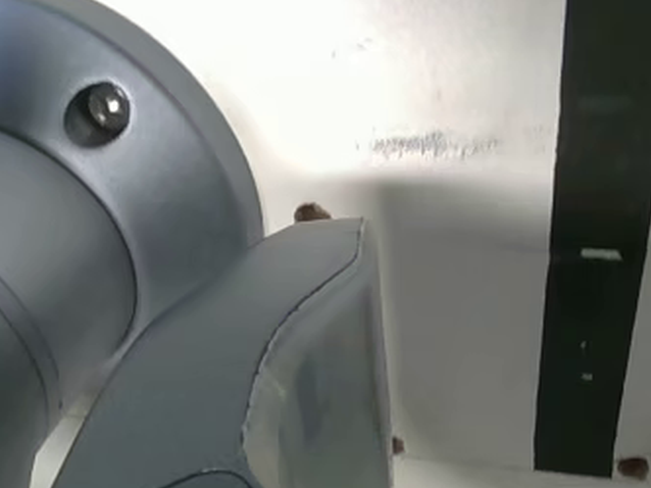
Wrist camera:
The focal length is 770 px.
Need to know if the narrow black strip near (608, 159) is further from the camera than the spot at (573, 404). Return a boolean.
false
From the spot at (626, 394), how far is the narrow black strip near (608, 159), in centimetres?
That's roughly 6.2cm.
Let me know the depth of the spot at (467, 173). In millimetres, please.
The camera is 157mm from the spot at (467, 173).
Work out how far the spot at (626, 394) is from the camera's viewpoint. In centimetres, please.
Maybe 17.6cm.
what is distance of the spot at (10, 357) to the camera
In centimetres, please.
About 12.6cm.
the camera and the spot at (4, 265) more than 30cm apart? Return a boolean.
false
